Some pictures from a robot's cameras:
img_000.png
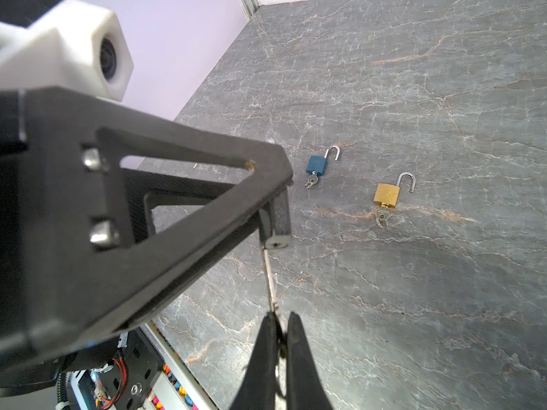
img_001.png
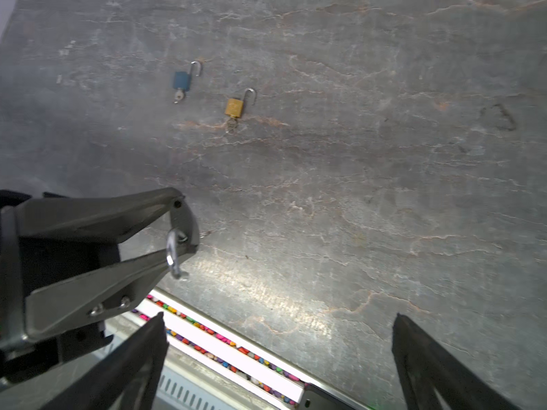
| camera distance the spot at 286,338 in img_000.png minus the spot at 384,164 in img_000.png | -22.0cm. |
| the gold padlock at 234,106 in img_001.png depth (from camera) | 35.6cm. |
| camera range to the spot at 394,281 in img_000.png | 24.4cm. |
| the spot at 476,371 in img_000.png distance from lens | 19.5cm. |
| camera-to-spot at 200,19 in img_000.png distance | 57.5cm. |
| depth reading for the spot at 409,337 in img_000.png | 22.1cm. |
